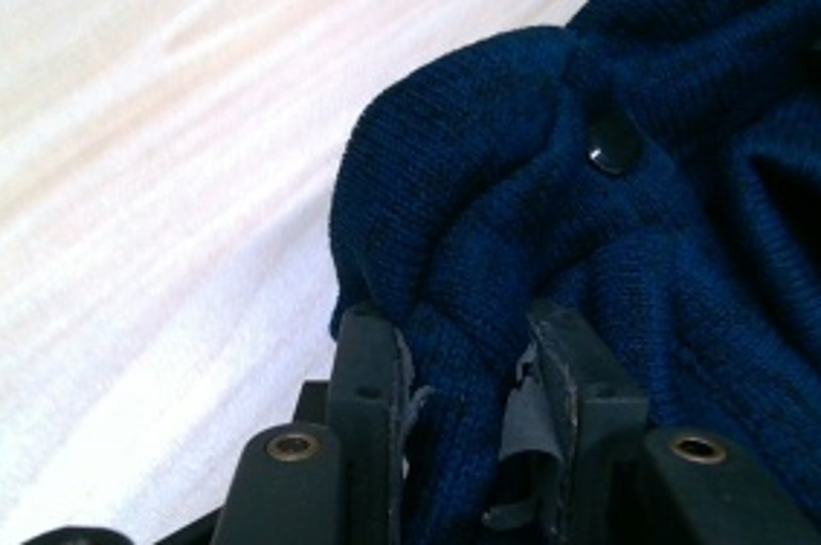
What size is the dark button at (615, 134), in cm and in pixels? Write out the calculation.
True span ≈ 1.1 cm
Endpoints: (615, 105), (615, 175)
Span in pixels = 175 − 105 = 70 px
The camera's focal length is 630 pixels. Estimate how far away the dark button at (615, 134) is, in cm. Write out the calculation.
Distance = focal length × true span ÷ span in pixels = 630 × 1.1 ÷ 70 = 9.9 cm
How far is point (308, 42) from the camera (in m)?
0.169
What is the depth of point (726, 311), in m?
0.091
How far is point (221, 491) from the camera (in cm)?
12.8
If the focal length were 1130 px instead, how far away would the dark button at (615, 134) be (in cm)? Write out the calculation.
Distance = focal length × true span ÷ span in pixels = 1130 × 1.1 ÷ 70 = 17.8 cm
